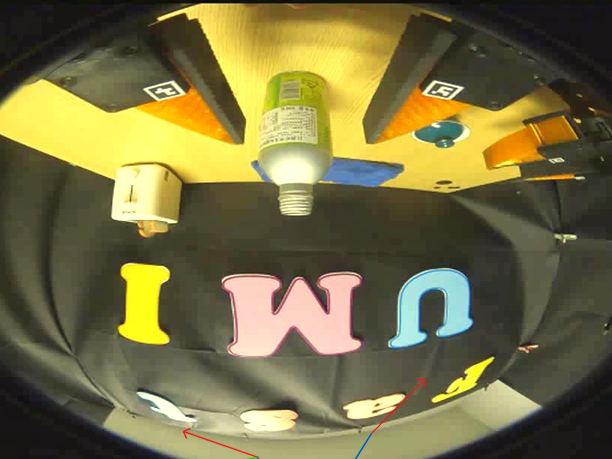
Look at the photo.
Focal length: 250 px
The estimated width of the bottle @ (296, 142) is 0.064 m.
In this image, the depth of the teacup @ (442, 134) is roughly 0.278 m.
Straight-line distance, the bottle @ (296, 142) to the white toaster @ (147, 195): 0.436 m.
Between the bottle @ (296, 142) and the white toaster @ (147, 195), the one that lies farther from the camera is the white toaster.
